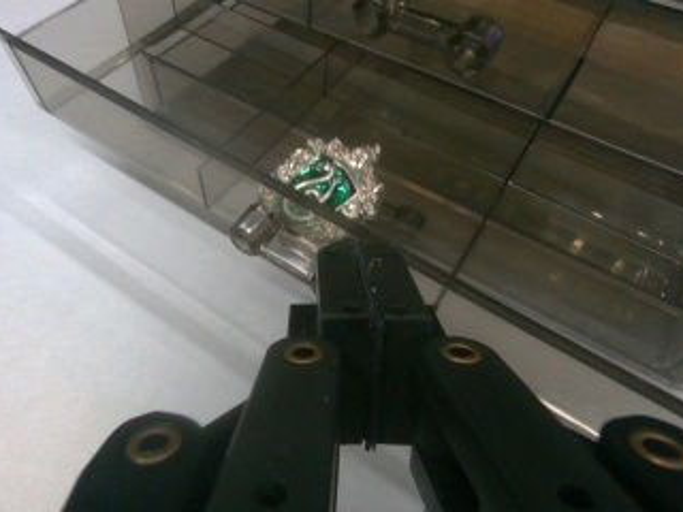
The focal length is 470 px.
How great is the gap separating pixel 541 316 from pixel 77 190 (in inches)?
7.17

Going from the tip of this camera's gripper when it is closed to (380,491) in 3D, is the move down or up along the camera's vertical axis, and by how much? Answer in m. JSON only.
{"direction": "down", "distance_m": 0.061}

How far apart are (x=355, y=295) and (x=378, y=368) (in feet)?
0.043

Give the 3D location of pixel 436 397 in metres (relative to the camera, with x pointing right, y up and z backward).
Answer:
(0.013, -0.020, -0.066)

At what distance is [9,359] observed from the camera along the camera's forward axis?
5.50 inches

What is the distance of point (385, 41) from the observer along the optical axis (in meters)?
0.120

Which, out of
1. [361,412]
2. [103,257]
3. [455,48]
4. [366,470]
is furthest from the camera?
[103,257]

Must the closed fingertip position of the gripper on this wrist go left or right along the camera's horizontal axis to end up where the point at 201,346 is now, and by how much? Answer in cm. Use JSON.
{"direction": "left", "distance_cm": 4.7}

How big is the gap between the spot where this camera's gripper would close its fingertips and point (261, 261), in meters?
0.067

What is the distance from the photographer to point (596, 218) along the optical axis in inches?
7.36

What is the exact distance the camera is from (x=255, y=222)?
10.6cm

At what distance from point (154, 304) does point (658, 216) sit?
0.192m

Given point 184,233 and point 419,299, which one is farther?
point 184,233

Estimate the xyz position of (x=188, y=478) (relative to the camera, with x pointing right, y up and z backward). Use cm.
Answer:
(-1.7, -2.5, -5.1)

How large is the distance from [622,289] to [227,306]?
138 mm

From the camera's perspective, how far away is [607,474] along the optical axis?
51 mm

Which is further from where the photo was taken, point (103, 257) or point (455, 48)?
point (103, 257)

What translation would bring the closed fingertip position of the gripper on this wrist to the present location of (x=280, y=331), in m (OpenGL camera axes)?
(-0.022, -0.019, -0.043)

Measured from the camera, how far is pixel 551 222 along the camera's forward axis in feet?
0.613

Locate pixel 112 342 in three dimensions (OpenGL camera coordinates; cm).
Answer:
(-7.6, -2.8, -14.7)

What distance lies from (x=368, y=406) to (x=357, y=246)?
3.3cm

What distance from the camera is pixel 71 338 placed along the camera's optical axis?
0.479ft

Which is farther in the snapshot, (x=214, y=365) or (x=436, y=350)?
(x=214, y=365)

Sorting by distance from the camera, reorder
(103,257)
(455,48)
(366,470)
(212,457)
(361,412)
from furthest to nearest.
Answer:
(103,257), (366,470), (455,48), (361,412), (212,457)

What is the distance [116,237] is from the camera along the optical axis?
0.170m

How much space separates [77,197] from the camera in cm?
17.8
